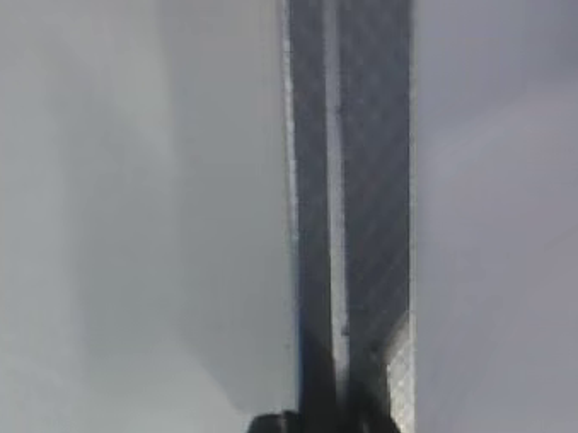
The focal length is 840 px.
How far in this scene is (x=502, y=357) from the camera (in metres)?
0.123

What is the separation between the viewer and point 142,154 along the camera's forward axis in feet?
0.396

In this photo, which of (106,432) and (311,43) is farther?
(106,432)

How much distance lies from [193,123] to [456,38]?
37 millimetres

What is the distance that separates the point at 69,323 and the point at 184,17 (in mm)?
49

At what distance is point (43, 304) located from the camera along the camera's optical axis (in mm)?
127

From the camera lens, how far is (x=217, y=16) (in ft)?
0.364

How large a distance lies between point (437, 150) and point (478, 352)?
31 millimetres

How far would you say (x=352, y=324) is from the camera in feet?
0.388

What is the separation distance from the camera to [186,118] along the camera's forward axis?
4.55 inches

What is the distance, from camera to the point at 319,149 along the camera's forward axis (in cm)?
11.3

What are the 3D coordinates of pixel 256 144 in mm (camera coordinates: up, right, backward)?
(10, -4, -115)

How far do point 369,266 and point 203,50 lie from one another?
3.7cm

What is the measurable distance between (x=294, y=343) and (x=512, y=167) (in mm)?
40

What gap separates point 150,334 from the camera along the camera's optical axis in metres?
0.128

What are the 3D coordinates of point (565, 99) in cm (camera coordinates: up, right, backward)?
(1.6, 3.7, -11.4)

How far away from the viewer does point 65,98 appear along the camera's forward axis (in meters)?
0.119

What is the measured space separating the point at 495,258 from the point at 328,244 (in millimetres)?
24

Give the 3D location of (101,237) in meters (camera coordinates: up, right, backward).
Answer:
(-0.003, -0.028, -0.124)
